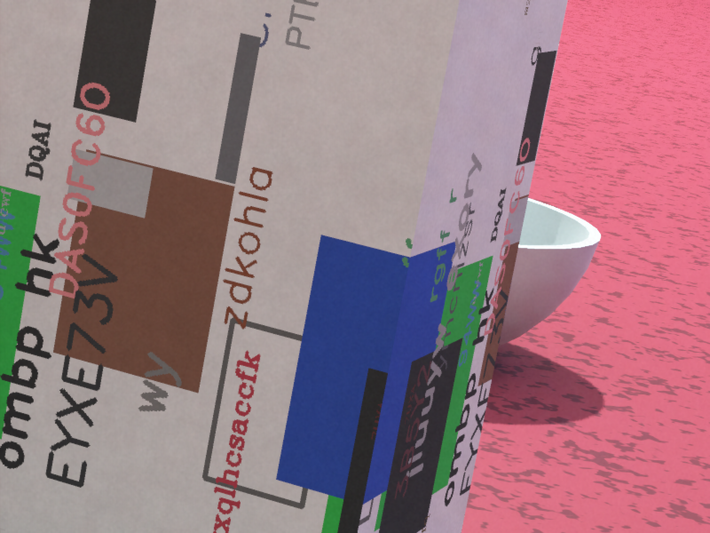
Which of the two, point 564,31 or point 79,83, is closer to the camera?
point 79,83

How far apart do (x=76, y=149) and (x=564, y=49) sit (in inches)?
45.80

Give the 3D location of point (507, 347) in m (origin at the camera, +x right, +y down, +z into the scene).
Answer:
(0.041, 0.022, 0.670)

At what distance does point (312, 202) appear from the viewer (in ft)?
1.231

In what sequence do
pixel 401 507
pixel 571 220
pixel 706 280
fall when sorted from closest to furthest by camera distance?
pixel 401 507 → pixel 571 220 → pixel 706 280

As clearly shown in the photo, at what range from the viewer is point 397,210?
37.0 cm

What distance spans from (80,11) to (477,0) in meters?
0.063

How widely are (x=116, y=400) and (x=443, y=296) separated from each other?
0.054m

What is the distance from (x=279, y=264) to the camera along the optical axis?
378mm

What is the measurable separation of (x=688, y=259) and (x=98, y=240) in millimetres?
497

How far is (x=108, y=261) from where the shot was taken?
38.8 centimetres

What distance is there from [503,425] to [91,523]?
20.6 centimetres

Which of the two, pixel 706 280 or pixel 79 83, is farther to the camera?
pixel 706 280

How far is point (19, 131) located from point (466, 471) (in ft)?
0.328

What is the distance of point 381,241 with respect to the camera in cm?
37.2

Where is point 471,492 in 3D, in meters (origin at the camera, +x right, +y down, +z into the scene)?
(0.025, 0.048, 0.525)

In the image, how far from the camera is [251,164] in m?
0.378

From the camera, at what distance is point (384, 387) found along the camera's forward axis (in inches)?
14.75

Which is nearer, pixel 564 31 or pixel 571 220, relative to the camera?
pixel 571 220

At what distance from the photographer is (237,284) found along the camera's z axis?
381 mm

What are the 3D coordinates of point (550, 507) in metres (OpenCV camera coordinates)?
(0.041, 0.051, 0.525)

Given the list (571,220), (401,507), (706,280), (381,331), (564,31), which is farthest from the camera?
(564,31)

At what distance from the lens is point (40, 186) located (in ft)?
1.283
